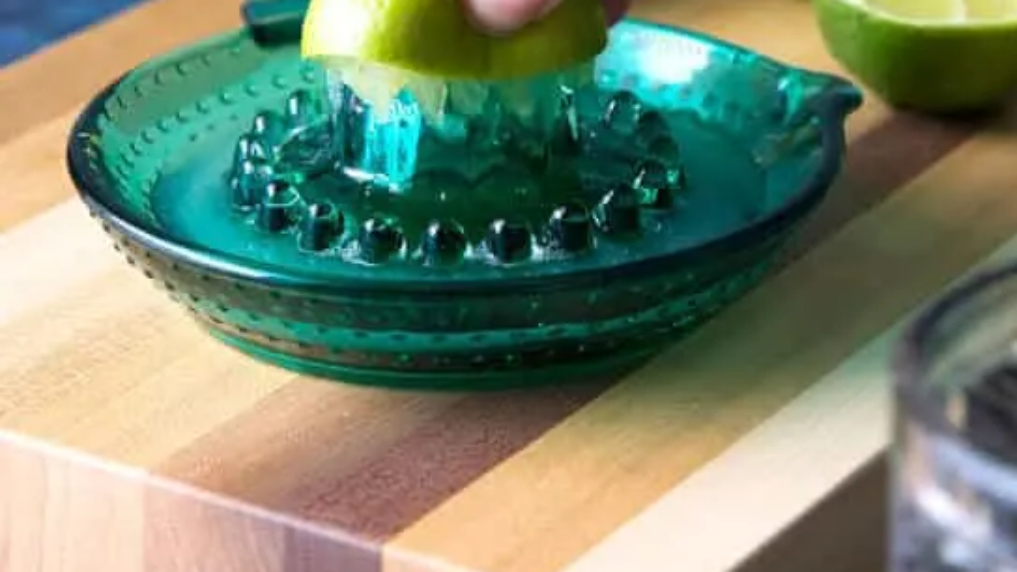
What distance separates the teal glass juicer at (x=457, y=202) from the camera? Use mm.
Roughly 859 mm from the viewpoint.
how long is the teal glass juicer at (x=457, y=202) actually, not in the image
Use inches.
Roughly 5.3 in.
